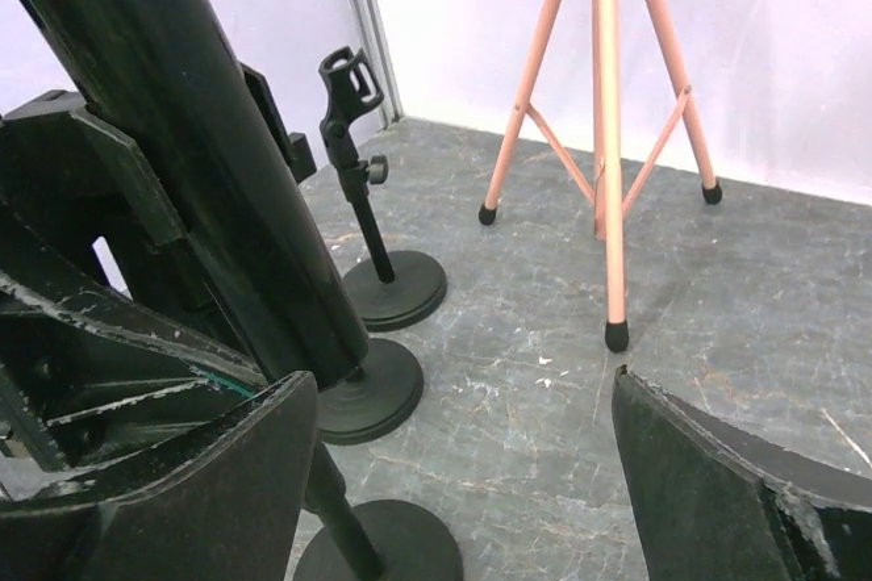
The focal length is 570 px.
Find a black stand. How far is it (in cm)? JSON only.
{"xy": [397, 289], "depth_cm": 56.1}
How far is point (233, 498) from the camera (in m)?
0.10
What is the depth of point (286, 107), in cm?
84.1
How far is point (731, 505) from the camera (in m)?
0.08
